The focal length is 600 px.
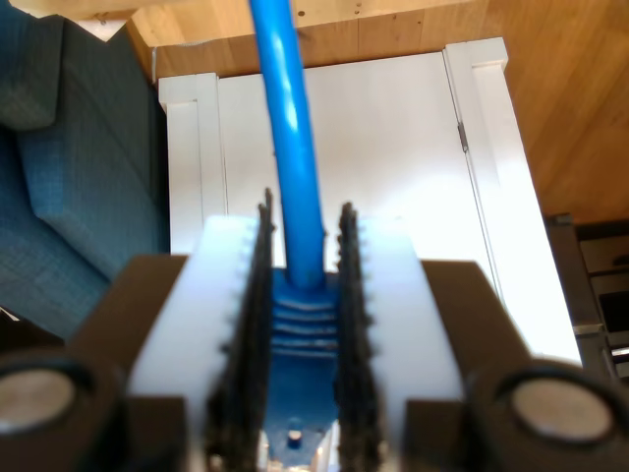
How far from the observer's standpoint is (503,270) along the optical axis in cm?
178.8

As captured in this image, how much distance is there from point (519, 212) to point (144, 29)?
4.845ft

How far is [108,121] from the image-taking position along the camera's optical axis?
140.5 cm

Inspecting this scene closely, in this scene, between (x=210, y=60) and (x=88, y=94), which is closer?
(x=88, y=94)

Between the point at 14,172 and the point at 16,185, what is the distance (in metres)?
0.03

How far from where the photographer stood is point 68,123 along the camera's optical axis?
1144mm

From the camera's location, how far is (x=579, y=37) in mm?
2094

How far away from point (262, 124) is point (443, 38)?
0.69 m

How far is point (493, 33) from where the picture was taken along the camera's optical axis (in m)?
2.06

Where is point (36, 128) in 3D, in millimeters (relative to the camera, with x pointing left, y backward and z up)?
(511, -1083, 190)

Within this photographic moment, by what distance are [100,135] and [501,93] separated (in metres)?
1.37

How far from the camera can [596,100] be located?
238.0 cm

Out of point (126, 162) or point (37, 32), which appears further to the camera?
point (126, 162)

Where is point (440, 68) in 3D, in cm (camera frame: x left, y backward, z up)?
(-42.3, -213.4, 58.8)

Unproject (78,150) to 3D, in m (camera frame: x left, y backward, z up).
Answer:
(0.470, -1.165, 0.161)

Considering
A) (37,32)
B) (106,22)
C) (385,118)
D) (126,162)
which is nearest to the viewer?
(106,22)

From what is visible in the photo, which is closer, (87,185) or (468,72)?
(87,185)

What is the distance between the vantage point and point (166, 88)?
2054mm

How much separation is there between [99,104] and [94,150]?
5.89 inches

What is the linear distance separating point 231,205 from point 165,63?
0.58 meters

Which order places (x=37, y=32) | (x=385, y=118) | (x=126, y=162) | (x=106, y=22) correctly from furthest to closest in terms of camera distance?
1. (x=385, y=118)
2. (x=126, y=162)
3. (x=37, y=32)
4. (x=106, y=22)

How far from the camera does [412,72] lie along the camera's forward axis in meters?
2.12

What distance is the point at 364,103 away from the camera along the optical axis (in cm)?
206.3
